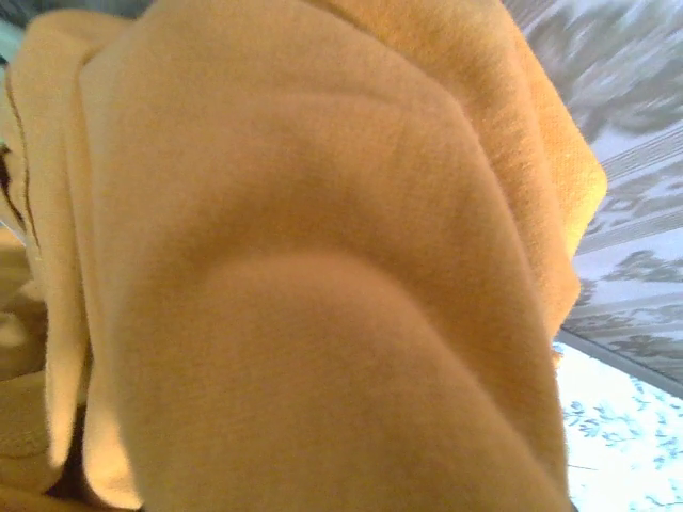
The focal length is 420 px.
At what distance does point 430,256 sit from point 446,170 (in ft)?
0.045

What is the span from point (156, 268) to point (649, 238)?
24.7cm

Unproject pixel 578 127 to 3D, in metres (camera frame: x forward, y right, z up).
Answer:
(0.164, 0.093, 0.051)

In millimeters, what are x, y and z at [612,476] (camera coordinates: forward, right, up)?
(324, 210, -173)

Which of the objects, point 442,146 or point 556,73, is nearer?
point 442,146

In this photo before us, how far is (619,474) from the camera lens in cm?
32.8

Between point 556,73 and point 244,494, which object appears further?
point 556,73

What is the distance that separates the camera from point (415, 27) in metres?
0.070

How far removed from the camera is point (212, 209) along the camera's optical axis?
0.205ft

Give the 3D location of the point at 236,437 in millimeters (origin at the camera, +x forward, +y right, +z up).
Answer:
(52, -14, -23)

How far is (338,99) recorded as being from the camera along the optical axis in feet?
0.212

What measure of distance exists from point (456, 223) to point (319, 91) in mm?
30

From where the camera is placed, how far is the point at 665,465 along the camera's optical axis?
1.167 feet

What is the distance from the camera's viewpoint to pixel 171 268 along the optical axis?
61mm

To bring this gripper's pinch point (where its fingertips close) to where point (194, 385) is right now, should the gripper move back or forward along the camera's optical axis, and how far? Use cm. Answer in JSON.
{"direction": "back", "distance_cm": 3.9}

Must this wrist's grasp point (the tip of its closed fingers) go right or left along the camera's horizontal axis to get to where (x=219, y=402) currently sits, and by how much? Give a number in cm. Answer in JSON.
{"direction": "left", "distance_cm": 1.8}

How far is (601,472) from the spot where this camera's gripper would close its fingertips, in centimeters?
32.9

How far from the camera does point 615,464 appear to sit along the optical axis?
32.9 cm

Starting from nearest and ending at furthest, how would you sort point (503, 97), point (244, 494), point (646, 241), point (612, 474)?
point (244, 494) < point (503, 97) < point (646, 241) < point (612, 474)

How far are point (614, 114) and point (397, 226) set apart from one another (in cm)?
13.6

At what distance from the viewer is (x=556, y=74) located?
145 millimetres

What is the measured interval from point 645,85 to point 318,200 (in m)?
0.140

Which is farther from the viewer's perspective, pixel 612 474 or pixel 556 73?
pixel 612 474

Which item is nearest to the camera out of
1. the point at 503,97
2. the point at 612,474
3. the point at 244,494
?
the point at 244,494

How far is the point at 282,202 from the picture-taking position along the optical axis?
0.064 meters

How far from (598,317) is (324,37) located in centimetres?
34.4

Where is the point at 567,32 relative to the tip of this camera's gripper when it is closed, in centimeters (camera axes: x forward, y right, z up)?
(3.7, 6.9, 10.6)
